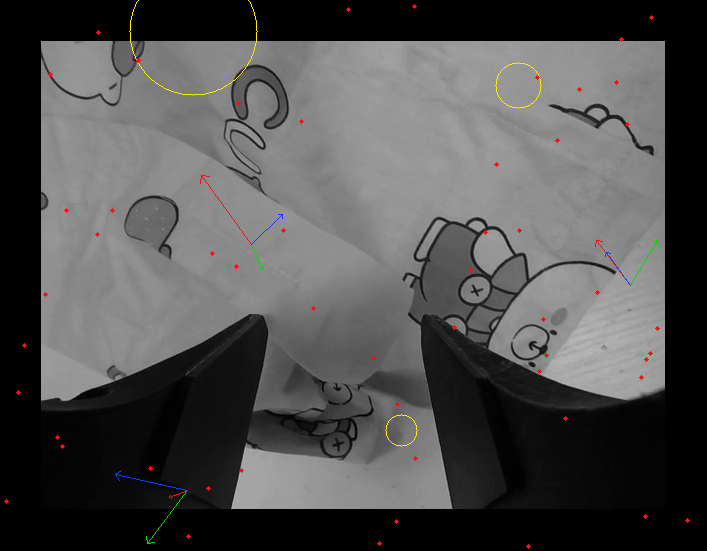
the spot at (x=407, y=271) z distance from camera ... 0.189 m
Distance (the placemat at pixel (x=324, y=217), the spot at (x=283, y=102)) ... 0.060 m
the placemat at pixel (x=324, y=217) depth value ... 0.194 m
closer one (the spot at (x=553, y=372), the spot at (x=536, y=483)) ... the spot at (x=536, y=483)
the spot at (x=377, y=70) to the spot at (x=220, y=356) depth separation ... 0.072 m
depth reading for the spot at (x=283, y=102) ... 0.187 m
